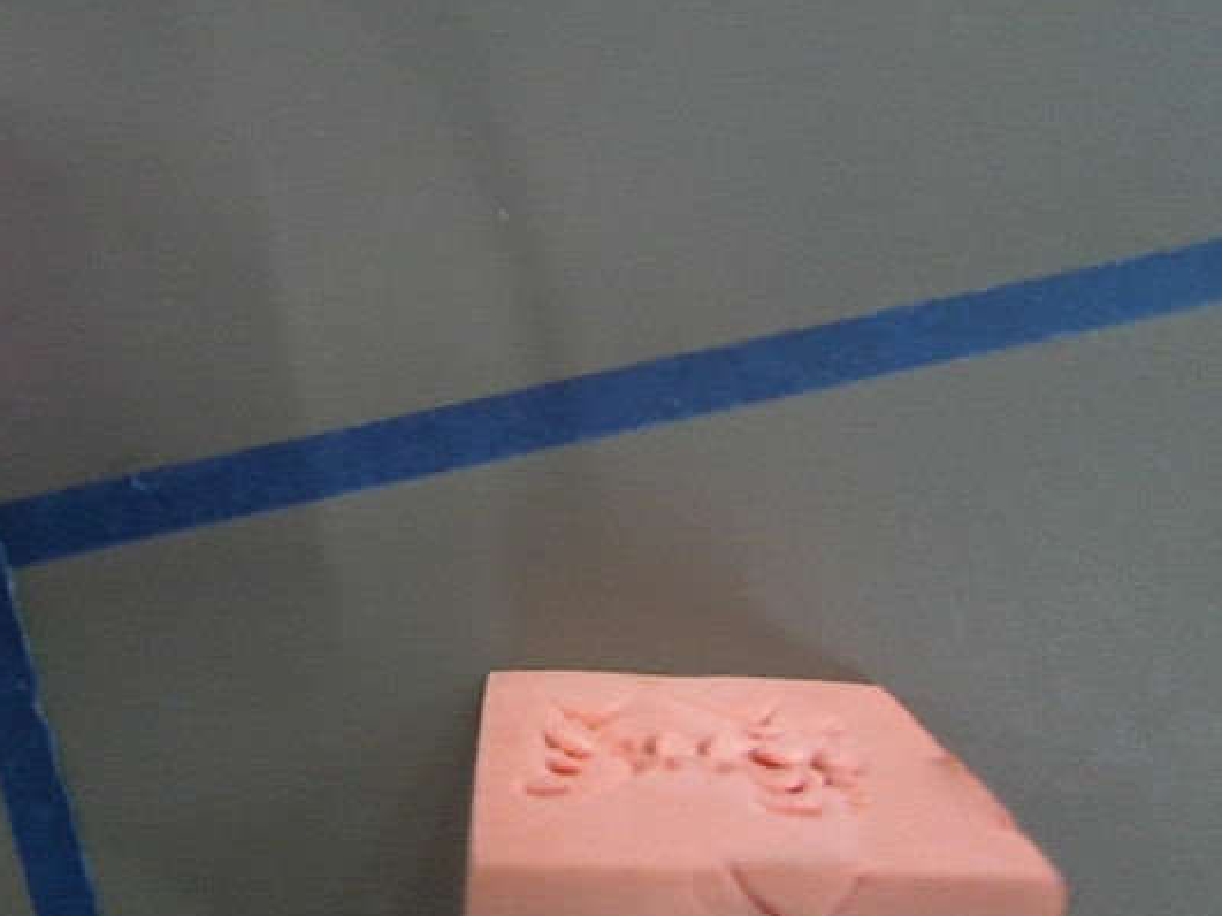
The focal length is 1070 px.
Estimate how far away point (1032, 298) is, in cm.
16.8
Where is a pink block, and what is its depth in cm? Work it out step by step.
Pixel: (643, 804)
Edges: (475, 802), (997, 802)
Size in the image = 997 - 475 = 522 px
Actual size ~ 6.1 cm
Depth = focal length * actual size / size in the image = 1070 * 6.1 / 522 = 12.5 cm
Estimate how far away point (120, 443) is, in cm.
15.8
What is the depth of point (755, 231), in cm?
16.4
